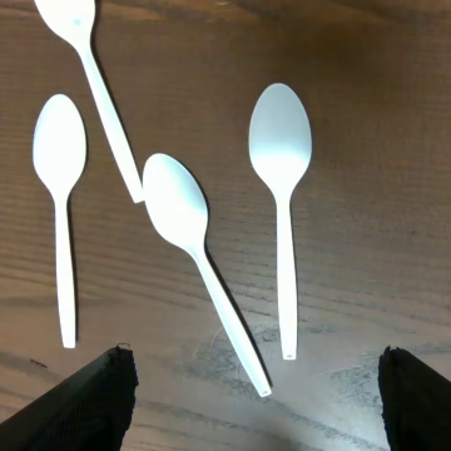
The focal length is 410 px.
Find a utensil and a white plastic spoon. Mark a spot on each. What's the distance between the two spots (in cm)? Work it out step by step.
Utensil: at (176, 198), depth: about 25.7 cm
White plastic spoon: at (58, 142), depth: about 26.4 cm
Gap in the image plane: about 8.7 cm
Depth gap = 26.4 - 25.7 = 0.7 cm
Straight-line distance = sqrt(gap in the image plane^2 + depth gap^2) = sqrt(8.7^2 + 0.7^2) = 8.7 cm
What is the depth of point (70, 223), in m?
0.271
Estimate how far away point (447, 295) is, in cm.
24.2
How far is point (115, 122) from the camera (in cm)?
25.8
